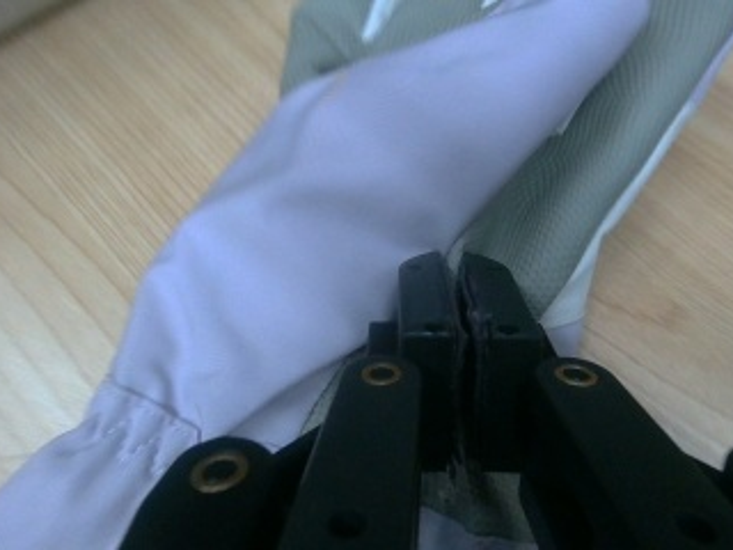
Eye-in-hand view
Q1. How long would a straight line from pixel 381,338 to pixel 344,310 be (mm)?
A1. The distance is about 12 mm.

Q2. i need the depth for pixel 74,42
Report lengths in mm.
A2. Estimated at 164 mm.

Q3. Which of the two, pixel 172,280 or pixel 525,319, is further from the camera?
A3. My answer is pixel 172,280.

